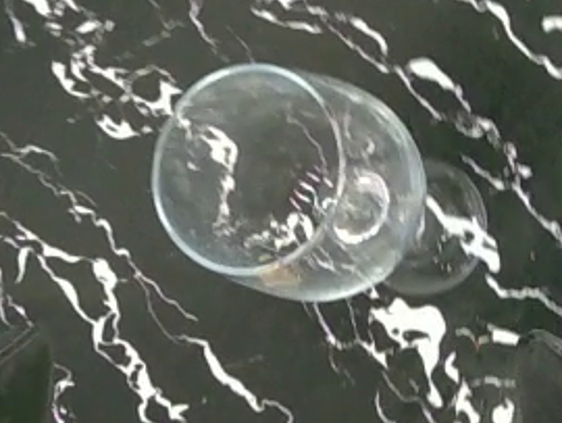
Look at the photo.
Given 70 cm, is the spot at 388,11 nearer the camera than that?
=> Yes.
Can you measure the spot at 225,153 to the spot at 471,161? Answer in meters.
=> Estimated: 0.192 m.
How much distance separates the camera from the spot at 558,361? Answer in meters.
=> Roughly 0.126 m from the viewpoint.
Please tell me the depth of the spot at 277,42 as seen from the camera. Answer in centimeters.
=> Depth: 46.1 cm.
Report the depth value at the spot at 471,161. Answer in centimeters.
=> About 41.0 cm.
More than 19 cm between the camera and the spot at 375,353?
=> Yes.
